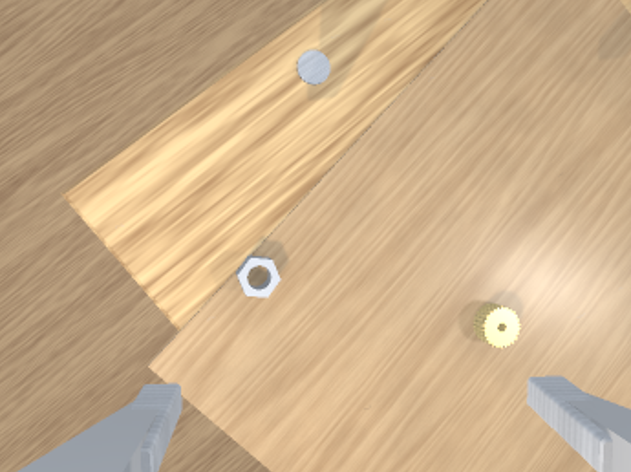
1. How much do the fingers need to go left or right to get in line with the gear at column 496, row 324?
10.2 cm to the right.
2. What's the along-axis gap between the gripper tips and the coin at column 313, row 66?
Approx. 13.0 cm.
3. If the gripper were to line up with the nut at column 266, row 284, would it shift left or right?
That's left.
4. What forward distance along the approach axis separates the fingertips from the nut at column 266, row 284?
About 11.1 cm along the axis.
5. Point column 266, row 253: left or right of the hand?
Left, as far as I can tell.
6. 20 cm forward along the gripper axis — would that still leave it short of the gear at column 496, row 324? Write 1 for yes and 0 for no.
0
